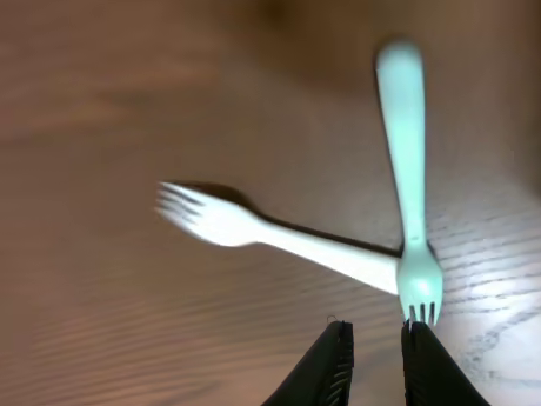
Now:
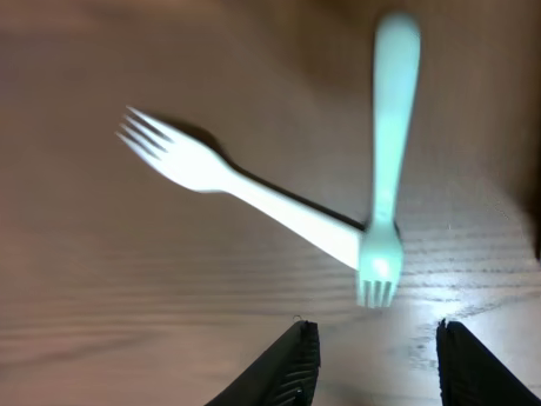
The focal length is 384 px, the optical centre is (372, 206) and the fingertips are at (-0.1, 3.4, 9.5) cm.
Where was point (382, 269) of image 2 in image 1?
[424, 290]
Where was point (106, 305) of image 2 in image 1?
[170, 362]
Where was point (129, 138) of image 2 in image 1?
[165, 209]
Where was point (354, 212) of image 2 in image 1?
[387, 240]
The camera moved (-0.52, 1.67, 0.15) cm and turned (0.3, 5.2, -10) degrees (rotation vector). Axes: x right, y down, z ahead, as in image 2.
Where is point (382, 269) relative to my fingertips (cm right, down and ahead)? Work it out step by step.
Match in image 1: (424, 290)
Lens distortion: small
Without the rotation = (424, 290) rotated by (-0.3, -5.2, 10) degrees = (374, 296)
Shift in y = 296 − 269 = 27 px
Pixels from centre = 296 − 206 = 90 px
Depth = (focal length × move down − pixels from centre × move ahead) / shift = (384 × 1.67 − 90 × 0.15) / 27 = (641.28 − 13.5) / 27 = 627.78 / 27 = 23.3 cm
Right of the camera = (x − centre x) × depth / focal length = (382 − 372) × 23.3 / 384 = 0.6 cm
Down from the camera = (y − centre y) × depth / focal length = (269 − 206) × 23.3 / 384 = 3.8 cm
Offset = (right, down, depth) − fingertips = (0.6, 3.8, 23.3) − (-0.1, 3.4, 9.5) = (0.7, 0.4, 13.8) cm
Between the fingers? no
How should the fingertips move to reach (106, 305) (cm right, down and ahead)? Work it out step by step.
Match in image 1: (170, 362)
Lens distortion: small
Without the rotation = (170, 362) rotated by (-0.3, -5.2, 10) degrees = (96, 331)
Shift in y = 331 − 305 = 26 px
Pixels from centre = 331 − 206 = 125 px
Depth = (focal length × move down − pixels from centre × move ahead) / shift = (384 × 1.67 − 125 × 0.15) / 26 = (641.28 − 18.75) / 26 = 622.53 / 26 = 23.9 cm
Right of the camera ≈ -16.8 cm
Down from the camera ≈ 6.3 cm
Offset = (right, down, depth) − fingertips = (-16.8, 6.3, 23.9) − (-0.1, 3.4, 9.5) = (-16.7, 2.9, 14.4) cm
Between the fingers? no
